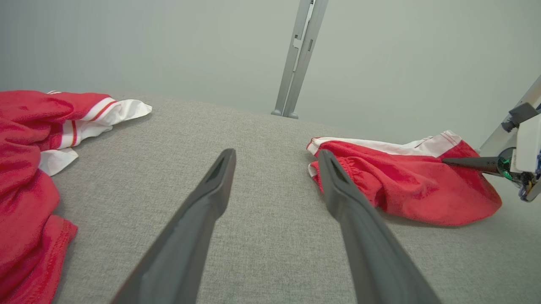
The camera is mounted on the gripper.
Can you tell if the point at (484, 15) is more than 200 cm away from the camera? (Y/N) N
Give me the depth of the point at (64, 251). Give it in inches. 6 in
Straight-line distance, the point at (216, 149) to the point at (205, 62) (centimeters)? 49 cm
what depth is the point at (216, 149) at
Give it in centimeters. 30 cm
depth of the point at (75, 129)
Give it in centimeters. 25 cm
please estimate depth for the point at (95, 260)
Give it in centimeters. 16 cm
